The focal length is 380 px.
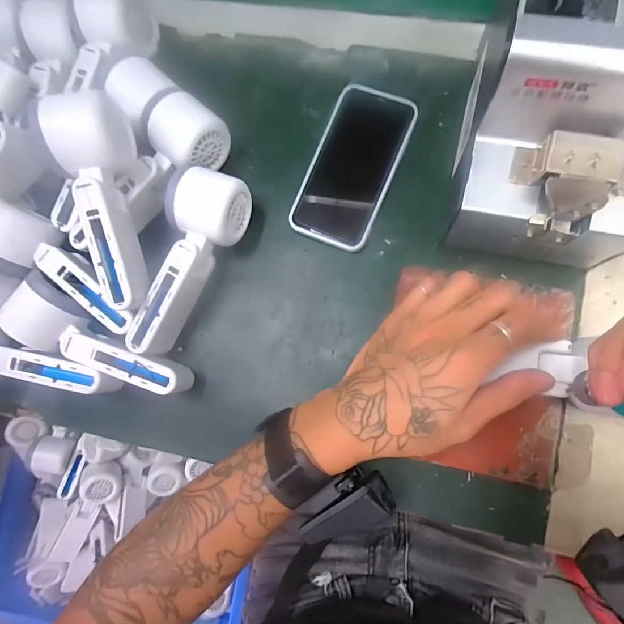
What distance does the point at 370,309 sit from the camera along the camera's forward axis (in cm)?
33.7

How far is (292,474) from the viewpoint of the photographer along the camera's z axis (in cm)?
23.7

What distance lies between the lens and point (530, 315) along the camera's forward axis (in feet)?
0.740

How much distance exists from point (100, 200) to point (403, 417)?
0.273 metres

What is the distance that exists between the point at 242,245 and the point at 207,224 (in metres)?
0.041

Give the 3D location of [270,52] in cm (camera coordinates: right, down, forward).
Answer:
(-3.9, -24.8, 38.2)

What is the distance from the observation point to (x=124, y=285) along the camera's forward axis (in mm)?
307

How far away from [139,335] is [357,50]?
326mm

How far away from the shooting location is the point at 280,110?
381mm

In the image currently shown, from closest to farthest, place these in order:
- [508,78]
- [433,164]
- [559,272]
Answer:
[508,78], [559,272], [433,164]

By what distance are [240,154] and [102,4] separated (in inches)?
6.27

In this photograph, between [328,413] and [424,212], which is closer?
[328,413]

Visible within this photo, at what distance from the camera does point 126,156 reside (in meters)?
0.325

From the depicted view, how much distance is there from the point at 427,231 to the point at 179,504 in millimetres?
296

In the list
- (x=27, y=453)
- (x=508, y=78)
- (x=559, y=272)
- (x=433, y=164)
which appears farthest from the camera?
(x=27, y=453)

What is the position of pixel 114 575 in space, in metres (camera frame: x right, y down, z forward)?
(-0.135, 0.182, 0.260)

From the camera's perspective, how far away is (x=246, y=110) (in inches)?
15.13

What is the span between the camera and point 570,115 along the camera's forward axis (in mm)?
240

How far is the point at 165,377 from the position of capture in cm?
31.4

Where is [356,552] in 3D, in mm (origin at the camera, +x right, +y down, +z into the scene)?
(49, 262, 396)

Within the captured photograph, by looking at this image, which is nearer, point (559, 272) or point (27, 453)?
point (559, 272)

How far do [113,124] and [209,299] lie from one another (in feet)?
0.504

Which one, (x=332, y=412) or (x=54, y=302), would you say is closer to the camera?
(x=332, y=412)
